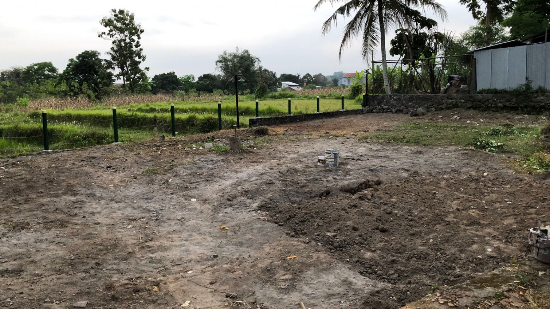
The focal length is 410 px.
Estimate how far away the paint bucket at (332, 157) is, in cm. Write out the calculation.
Edge pixels: (332, 148), (332, 167)
Real size ≈ 33.7 cm
Size in the image = 167 − 148 = 19 px
Distance from the camera = focal length × real size ÷ size in the image = 410 × 33.7 ÷ 19 = 727.2 cm
